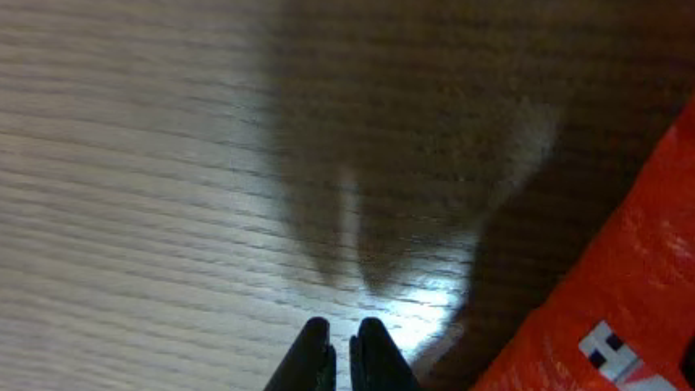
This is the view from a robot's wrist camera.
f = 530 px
Operator: Estimate how far from the lens pixel (448, 290) is. I need it in centimeters. Reply in plain English.
Robot: Its depth is about 10.6cm.
Operator: distance camera pixel (519, 107)
I need it in centimeters. Reply in plain English.
Robot: 9.0cm.
Operator: how far away is pixel (88, 78) from the camera in this shot
I need it in centimeters. Reply in plain English.
Robot: Close to 10.3cm.
Operator: the depth at pixel (692, 89), in centimeters? Reply in plain English.
Robot: It's about 8.4cm away.
Operator: Give the depth of pixel (152, 283) relative to the camera. I need it in centimeters. Reply in plain English.
Robot: 11.9cm.
Operator: What is the distance between the camera and pixel (152, 173), in centimeters? Reply in plain English.
Robot: Roughly 10.8cm from the viewpoint.
Operator: How much distance lies between pixel (519, 107) and pixel (88, 78), point to point, in centimeters? Reply in plain English.
Robot: My estimate is 8.3cm.
